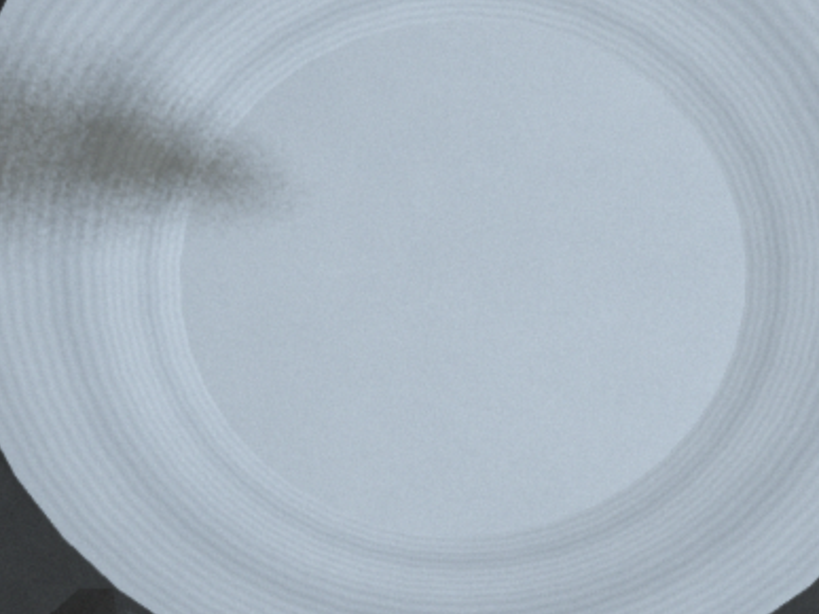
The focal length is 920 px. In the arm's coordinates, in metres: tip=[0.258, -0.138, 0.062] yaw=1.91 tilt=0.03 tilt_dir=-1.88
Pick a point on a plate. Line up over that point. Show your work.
Plate: at (464, 227)
Going straight down, the gripper lands at: (463, 291)
Error right in the image ≈ -0.001 m
Error up in the image ≈ 0.018 m
Image right, in the arm's axes = (cos(yaw), sin(yaw)) = (cos(1.91), sin(1.91)) = (-0.333, 0.943)
Image up, in the arm's axes = (-sin(yaw), cos(yaw)) = (-0.943, -0.333)
Move = error right × image right + error up × image up = -0.001 × (-0.333, 0.943) + 0.018 × (-0.943, -0.333) = (-0.017, -0.007) m
Target = tip + move = (0.258, -0.138) + (-0.017, -0.007) = (0.241, -0.145) m
Distance to move = √((-0.017)² + (-0.007)²) = 0.018 m
Lined up before the move (within 0.02 m)? 0.018 < 0.02, so yes
